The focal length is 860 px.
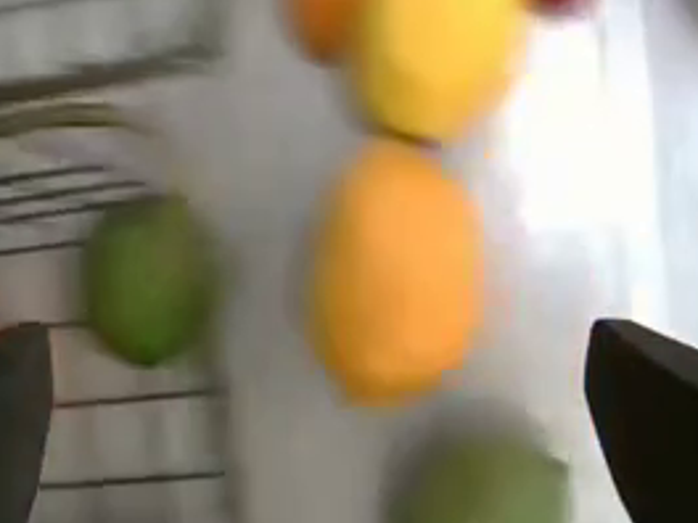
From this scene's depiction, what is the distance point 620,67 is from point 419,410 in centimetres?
12.6

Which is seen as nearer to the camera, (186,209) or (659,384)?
(659,384)

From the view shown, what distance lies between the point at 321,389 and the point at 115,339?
72mm

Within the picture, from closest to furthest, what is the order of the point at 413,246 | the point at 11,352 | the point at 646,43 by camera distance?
1. the point at 11,352
2. the point at 413,246
3. the point at 646,43

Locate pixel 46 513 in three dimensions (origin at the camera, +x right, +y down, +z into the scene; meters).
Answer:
(-0.110, 0.091, 0.302)

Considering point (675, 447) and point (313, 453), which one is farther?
point (313, 453)

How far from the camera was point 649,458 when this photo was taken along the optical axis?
0.098 metres

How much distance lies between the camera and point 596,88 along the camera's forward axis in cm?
27.4

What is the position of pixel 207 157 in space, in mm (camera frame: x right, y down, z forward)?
(-48, -35, 285)

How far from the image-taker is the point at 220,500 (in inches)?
11.68

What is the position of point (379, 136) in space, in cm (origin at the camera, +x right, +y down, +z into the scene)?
(0.8, -3.8, 25.7)

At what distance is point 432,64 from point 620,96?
0.072 metres

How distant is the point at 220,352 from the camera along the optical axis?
0.956 feet

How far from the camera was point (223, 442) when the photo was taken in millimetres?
294

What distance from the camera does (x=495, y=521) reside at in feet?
0.818

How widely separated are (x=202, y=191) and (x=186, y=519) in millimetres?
115

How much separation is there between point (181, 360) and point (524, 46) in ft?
0.503

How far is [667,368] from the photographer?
9.5 cm

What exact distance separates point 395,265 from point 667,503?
0.146m

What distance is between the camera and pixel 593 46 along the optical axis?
273mm

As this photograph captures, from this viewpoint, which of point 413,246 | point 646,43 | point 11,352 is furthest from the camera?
point 646,43

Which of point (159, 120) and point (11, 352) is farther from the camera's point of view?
point (159, 120)

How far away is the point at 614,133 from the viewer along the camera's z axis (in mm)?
275
